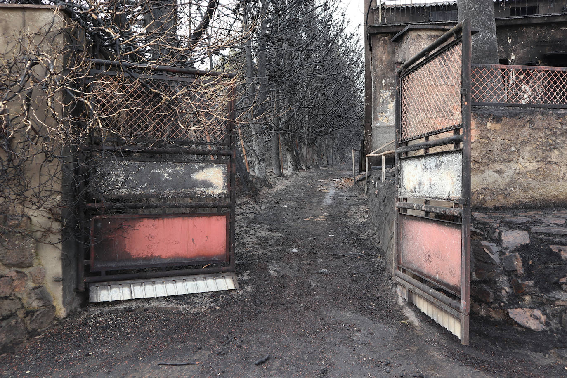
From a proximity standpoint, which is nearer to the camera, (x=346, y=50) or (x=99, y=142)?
(x=99, y=142)

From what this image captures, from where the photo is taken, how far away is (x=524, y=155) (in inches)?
186

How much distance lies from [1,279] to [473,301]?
5227 millimetres

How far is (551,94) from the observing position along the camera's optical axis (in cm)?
492

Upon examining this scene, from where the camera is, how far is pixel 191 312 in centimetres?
417

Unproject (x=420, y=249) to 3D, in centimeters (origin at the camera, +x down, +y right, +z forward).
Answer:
(74, 166, 411)

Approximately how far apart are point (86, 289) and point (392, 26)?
10.2m

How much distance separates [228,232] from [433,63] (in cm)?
343

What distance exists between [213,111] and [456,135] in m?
3.04

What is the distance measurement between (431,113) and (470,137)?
870mm

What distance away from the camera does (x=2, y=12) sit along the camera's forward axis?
362 centimetres

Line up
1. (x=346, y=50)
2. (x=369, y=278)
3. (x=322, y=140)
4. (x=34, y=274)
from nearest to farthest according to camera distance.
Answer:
(x=34, y=274) < (x=369, y=278) < (x=346, y=50) < (x=322, y=140)

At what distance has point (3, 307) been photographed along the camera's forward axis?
3.56 m

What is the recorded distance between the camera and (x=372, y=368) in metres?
3.07

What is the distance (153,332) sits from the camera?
12.1ft

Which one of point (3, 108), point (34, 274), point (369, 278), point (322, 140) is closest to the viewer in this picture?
point (3, 108)

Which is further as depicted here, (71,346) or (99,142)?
(99,142)

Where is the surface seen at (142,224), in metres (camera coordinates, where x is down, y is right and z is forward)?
(0.47, -1.88, 4.54)

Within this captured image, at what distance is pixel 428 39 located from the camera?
29.1 feet

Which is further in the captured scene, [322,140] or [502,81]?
[322,140]

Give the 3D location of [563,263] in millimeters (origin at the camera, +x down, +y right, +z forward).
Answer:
(801, 3030, 3668)

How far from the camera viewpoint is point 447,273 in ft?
11.8

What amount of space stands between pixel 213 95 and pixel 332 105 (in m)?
15.9
